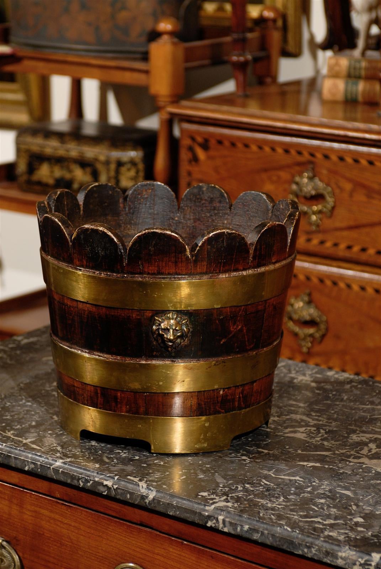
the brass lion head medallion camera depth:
1.4 meters
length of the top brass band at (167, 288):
0.3 meters
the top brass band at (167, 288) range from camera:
1.4 meters
